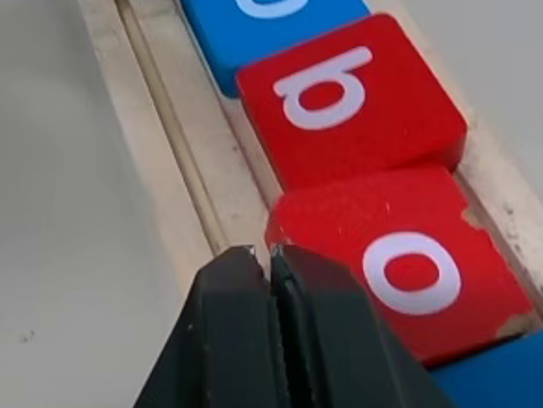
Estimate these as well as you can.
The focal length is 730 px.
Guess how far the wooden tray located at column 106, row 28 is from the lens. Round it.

6 in

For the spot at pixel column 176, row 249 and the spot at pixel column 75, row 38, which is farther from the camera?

the spot at pixel column 75, row 38

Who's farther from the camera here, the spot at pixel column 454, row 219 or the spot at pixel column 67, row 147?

the spot at pixel column 67, row 147

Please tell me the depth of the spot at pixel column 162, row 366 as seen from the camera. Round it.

3 in

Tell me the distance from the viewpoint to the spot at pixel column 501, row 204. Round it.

5 in

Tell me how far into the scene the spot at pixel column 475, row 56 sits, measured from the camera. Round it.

6 in

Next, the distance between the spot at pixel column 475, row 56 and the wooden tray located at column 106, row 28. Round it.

3 in

